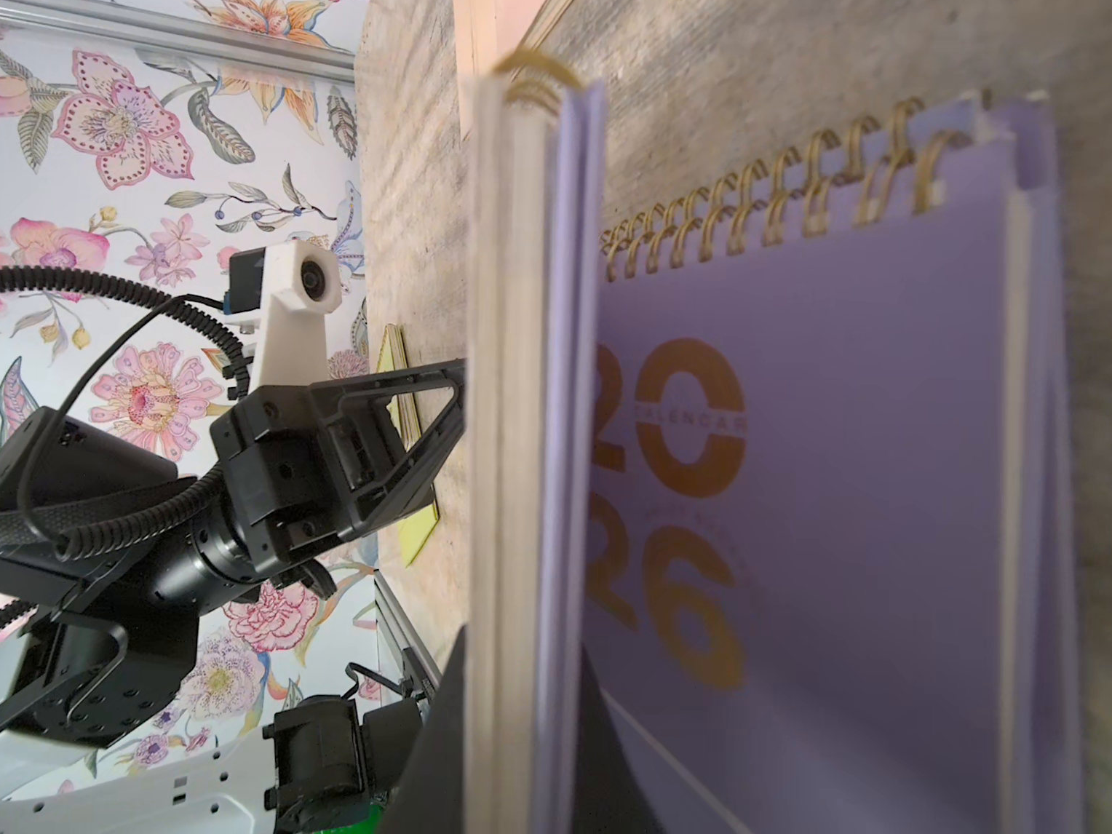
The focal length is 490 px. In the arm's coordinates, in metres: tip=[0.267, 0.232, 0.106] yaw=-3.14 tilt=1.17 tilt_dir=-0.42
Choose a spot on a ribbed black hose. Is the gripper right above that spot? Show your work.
Ribbed black hose: at (92, 544)
Where the gripper would land: (812, 569)
Gap right in the picture ≈ -0.148 m
Gap up in the picture ≈ -0.017 m, after correcting for the viewing angle (in raw pixels, the point is above the landing spot)
Picture right, in the arm's axes = (cos(yaw), sin(yaw)) = (cos(-3.14), sin(-3.14)) = (-1.000, -0.002)
Picture up, in the arm's axes = (-sin(yaw), cos(yaw)) = (0.002, -1.000)
Move = gap right × picture right + gap up × picture up = -0.148 × (-1.000, -0.002) + (-0.017) × (0.002, -1.000) = (0.148, 0.017) m
New position = tip + move = (0.267, 0.232) + (0.148, 0.017) = (0.415, 0.249) m
Distance to move = √(0.148² + 0.017²) = 0.149 m
Lined up (within 0.02 m)? 0.149 ≥ 0.02, so no
